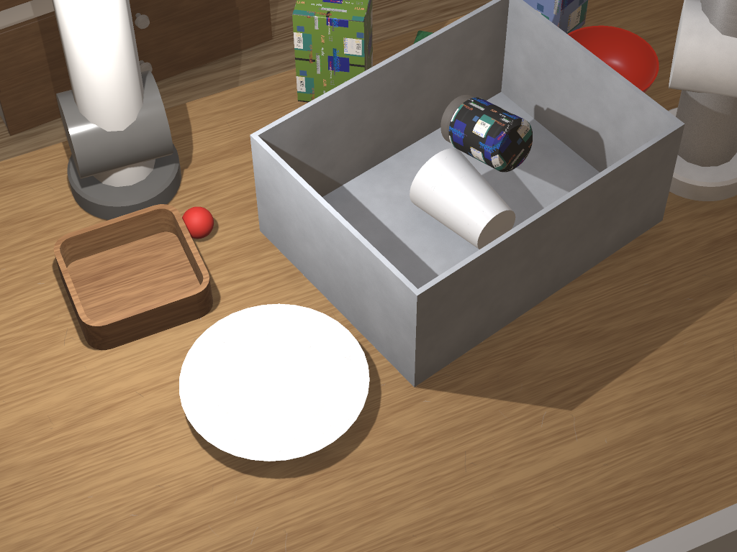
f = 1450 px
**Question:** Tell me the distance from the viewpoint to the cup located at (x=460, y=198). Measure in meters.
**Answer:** It's about 1.72 m away.

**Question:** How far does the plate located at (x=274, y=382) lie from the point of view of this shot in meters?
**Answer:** Roughly 1.64 m from the viewpoint.

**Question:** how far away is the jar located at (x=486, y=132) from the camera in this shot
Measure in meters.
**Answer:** The camera is 1.70 m from the jar located at (x=486, y=132).

